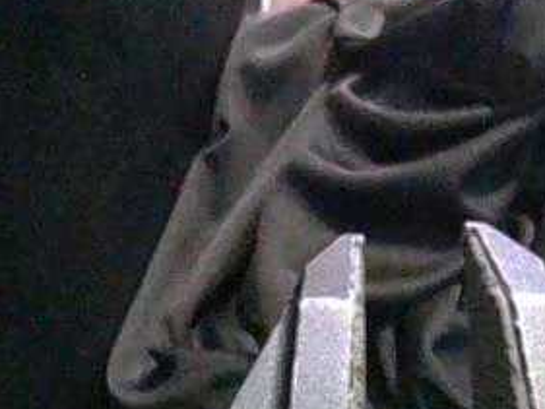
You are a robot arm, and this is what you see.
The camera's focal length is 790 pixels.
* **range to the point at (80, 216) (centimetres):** 22.1
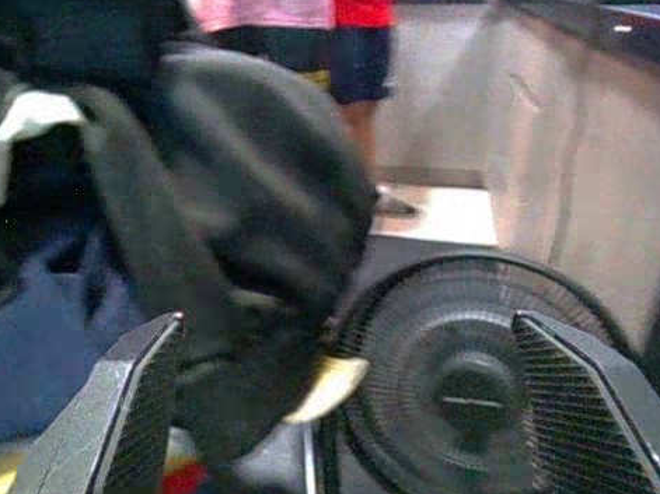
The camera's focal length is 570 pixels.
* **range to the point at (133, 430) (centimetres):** 7.8
